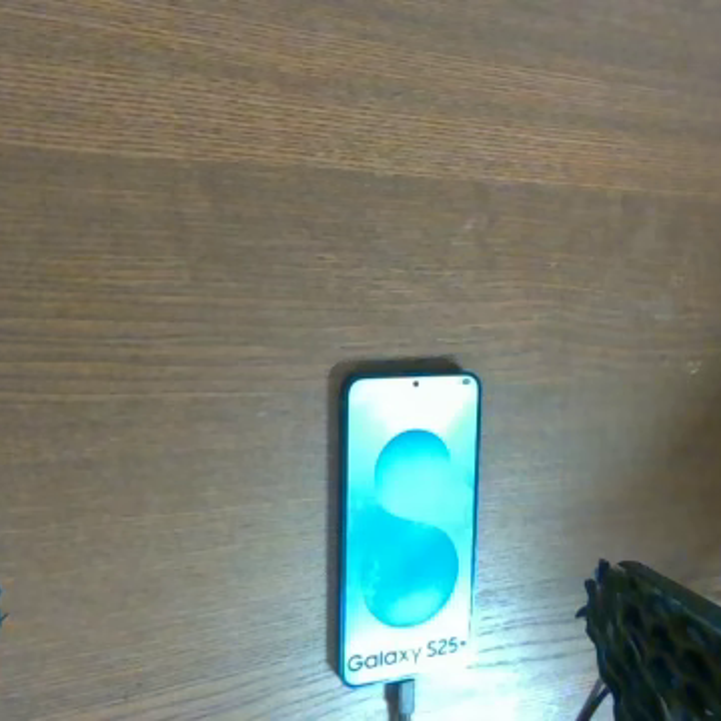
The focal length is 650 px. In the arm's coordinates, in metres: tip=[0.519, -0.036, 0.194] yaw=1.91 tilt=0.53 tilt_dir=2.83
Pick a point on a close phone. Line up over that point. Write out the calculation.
Close phone: pixel (411, 413)
Going straight down, the gripper lands at: (144, 418)
Offset right in the picture ≈ 0.127 m
Offset up in the picture ≈ 0.000 m
Picture right, in the arm's axes = (cos(yaw), sin(yaw)) = (cos(1.91), sin(1.91)) = (-0.333, 0.943)
Picture up, in the arm's axes = (-sin(yaw), cos(yaw)) = (-0.943, -0.333)
Move = offset right × picture right + offset up × picture up = 0.127 × (-0.333, 0.943) + 0.000 × (-0.943, -0.333) = (-0.042, 0.120) m
Goal = tip + move = (0.519, -0.036) + (-0.042, 0.120) = (0.477, 0.084) m
Distance to move = √((-0.042)² + 0.120²) = 0.127 m
Lined up already (within 0.02 m)? 0.127 ≥ 0.02, so no
